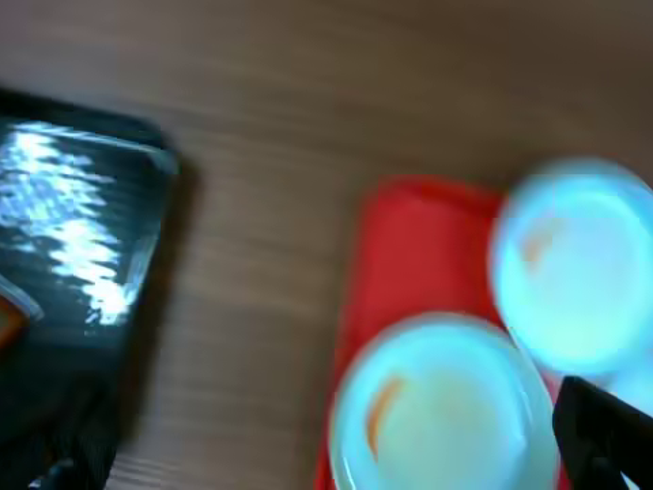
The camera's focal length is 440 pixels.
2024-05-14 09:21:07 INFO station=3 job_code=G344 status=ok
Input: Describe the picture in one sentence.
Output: A blurry view of a wooden surface with a glossy black tray on the left and pale round dishes with orange-brown smears on a red tray on the right.
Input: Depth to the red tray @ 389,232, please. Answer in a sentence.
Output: That's 37.5 centimeters.
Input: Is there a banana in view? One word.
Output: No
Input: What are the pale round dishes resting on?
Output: The red tray
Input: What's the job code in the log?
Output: G344
